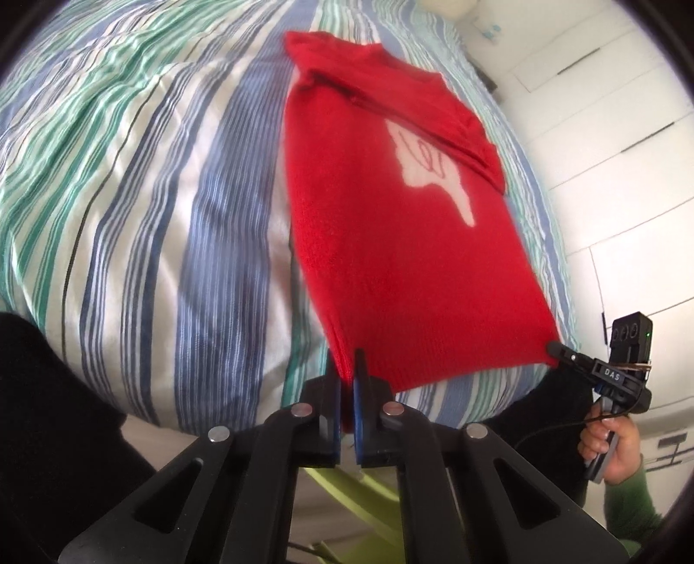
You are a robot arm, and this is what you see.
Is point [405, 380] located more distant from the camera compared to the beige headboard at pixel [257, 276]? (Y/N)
I'd need a view that shows the beige headboard, and this one doesn't.
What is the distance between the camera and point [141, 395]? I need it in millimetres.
From the viewpoint of this photo, point [141, 395] is 105 mm away.
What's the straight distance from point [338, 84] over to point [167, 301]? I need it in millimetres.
Point [167, 301] lies at a distance from point [338, 84] of about 282 mm.
